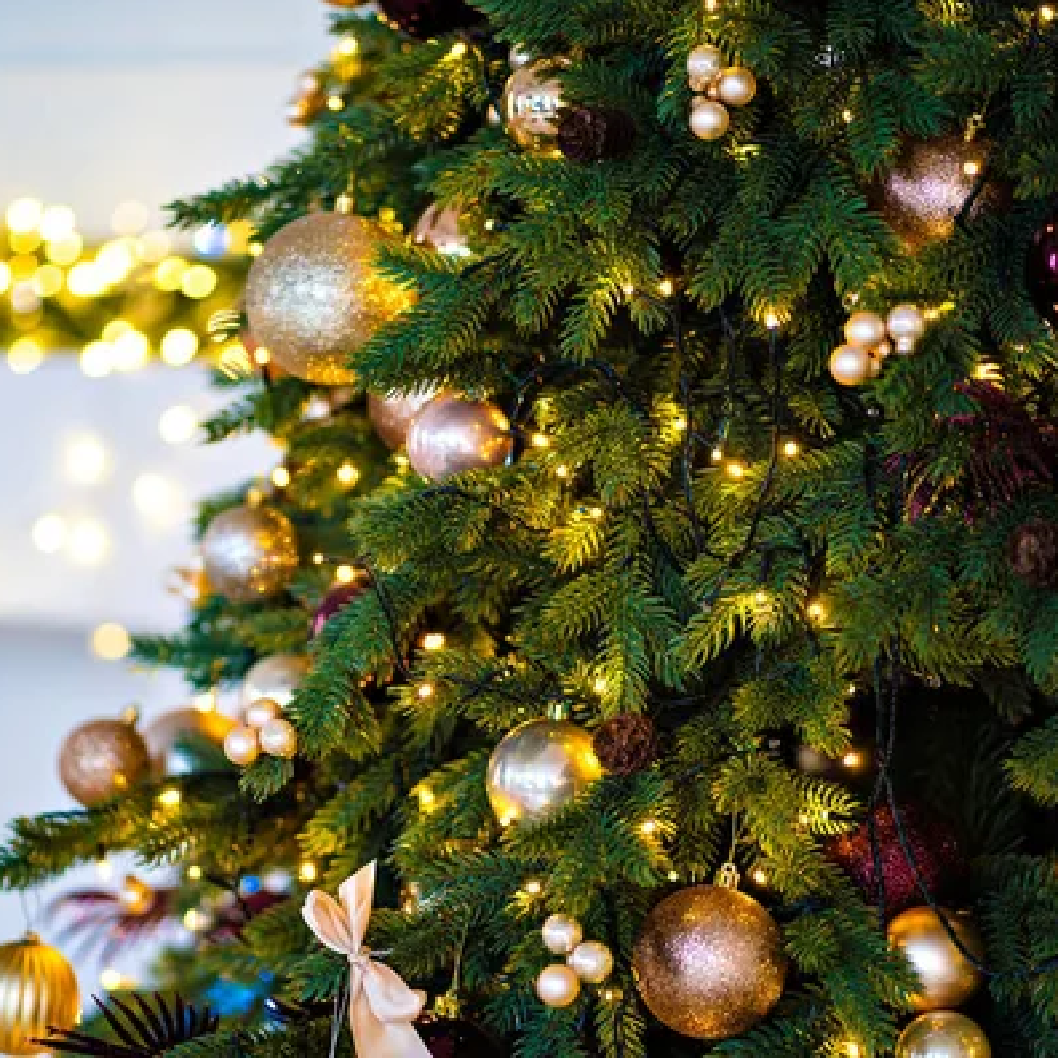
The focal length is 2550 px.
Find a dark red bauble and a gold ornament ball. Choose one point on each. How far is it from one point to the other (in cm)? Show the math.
Dark red bauble: pixel (893, 858), depth ≈ 146.7 cm
Gold ornament ball: pixel (321, 295), depth ≈ 155.2 cm
Difference across the image ≈ 46.7 cm
Depth difference = 155.2 - 146.7 = 8.5 cm
Distance = √(difference across the image² + depth difference²) = √(46.7² + 8.5²) = 47.5 cm
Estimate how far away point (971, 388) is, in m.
1.332
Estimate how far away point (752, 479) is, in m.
1.442
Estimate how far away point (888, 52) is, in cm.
142.2
